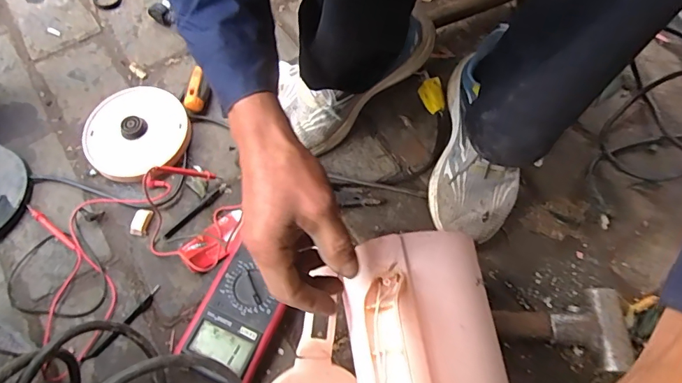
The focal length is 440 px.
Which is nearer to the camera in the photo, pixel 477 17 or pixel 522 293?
pixel 522 293

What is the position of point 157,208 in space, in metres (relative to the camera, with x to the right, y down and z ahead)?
(-0.237, 0.022, 0.547)

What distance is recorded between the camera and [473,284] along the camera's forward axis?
427 millimetres

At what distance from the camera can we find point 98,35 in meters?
0.686

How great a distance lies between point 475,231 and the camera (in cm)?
54.9

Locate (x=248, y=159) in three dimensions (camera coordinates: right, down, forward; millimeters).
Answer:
(-70, -24, 323)

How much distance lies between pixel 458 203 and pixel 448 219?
2.2 cm

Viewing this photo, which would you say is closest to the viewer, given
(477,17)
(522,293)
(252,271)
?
(252,271)

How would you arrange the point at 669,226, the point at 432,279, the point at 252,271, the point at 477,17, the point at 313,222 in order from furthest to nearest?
the point at 477,17
the point at 669,226
the point at 252,271
the point at 432,279
the point at 313,222

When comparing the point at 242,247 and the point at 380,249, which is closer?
the point at 380,249

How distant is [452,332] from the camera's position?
0.387 metres

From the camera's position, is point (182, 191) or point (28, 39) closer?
point (182, 191)

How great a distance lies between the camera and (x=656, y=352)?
0.232 meters

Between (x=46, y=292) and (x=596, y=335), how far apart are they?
0.646 metres

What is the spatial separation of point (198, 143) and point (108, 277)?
0.699 ft

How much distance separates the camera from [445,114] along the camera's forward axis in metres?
0.643

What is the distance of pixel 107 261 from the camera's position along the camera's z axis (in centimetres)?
53.5

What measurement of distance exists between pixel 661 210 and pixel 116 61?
2.689ft

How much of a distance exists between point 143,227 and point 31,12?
46.0cm

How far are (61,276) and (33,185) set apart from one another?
0.139m

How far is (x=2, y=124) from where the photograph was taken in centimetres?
61.2

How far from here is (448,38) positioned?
733mm

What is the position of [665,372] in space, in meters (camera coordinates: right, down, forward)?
(0.149, 0.084, 0.217)
